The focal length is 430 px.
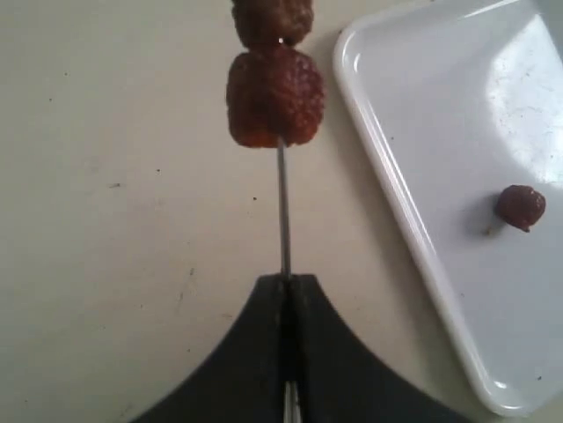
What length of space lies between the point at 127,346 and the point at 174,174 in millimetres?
91

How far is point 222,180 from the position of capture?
242mm

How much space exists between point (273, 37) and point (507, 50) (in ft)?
0.859

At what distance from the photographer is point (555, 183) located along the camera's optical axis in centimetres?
30.0

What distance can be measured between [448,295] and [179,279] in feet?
0.527

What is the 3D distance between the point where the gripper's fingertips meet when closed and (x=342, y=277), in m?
0.139

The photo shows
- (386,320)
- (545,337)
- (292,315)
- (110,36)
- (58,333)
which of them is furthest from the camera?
(545,337)

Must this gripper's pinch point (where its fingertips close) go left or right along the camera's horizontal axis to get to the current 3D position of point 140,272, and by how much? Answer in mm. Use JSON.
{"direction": "left", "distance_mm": 74}

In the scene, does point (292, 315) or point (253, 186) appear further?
point (253, 186)

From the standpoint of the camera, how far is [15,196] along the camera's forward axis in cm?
21.4

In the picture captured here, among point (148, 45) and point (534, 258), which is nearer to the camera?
point (148, 45)

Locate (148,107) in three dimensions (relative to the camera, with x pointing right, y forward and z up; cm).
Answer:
(-7.2, 23.7, 4.6)

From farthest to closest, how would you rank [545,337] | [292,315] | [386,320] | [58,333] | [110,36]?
1. [545,337]
2. [386,320]
3. [110,36]
4. [58,333]
5. [292,315]

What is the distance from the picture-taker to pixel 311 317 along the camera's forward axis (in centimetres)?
9.1

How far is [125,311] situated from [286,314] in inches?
5.73

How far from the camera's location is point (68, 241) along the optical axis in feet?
0.715

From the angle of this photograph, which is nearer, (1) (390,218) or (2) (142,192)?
(2) (142,192)

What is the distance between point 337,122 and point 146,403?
0.185 meters

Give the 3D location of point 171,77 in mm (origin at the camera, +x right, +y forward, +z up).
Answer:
(-60, 242, 63)

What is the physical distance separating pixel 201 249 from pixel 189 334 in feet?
0.144

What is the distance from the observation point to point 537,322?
0.924 feet

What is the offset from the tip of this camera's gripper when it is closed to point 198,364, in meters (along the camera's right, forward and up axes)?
(-0.044, 0.107, -0.057)

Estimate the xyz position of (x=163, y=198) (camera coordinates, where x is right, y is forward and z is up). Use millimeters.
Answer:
(-63, 232, -4)

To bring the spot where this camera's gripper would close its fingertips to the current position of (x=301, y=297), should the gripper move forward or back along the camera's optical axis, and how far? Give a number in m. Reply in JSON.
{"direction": "back", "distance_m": 0.020}

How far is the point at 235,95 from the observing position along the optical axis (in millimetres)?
109

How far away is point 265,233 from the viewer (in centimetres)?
24.4

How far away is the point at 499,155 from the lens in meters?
0.291
